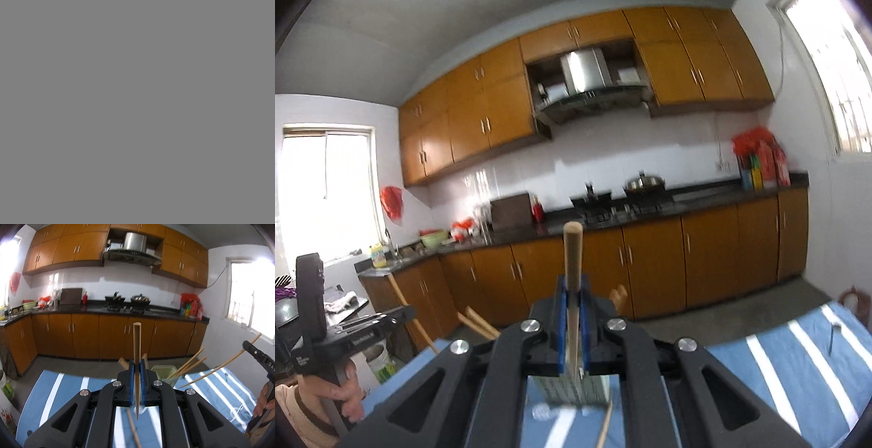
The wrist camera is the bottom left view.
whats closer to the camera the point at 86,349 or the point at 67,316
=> The point at 67,316
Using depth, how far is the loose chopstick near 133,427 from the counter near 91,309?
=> 1.39 m
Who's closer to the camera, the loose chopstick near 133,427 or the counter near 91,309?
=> The loose chopstick
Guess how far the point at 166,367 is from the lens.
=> 0.36 m
